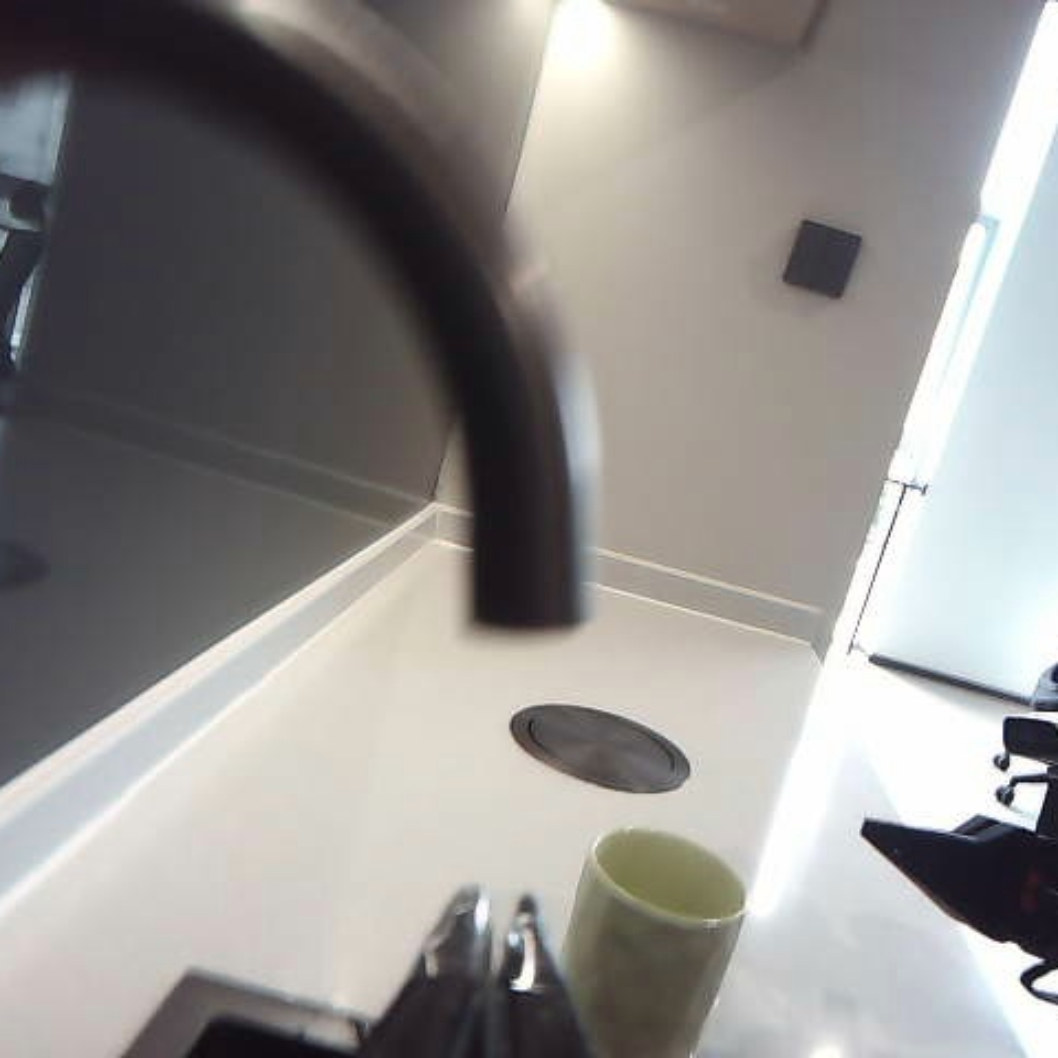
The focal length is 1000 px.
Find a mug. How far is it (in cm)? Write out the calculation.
Pixel: (620, 981)
Edges: (569, 926), (723, 970)
Apparent size = √((723 − 569)² + (970 − 926)²) = 160 px
Actual size ≈ 8.1 cm
Depth = focal length × actual size / apparent size = 1000 × 8.1 / 160 = 50.6 cm
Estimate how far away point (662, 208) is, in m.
1.298
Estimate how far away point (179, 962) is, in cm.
50.6
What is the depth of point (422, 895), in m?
0.611
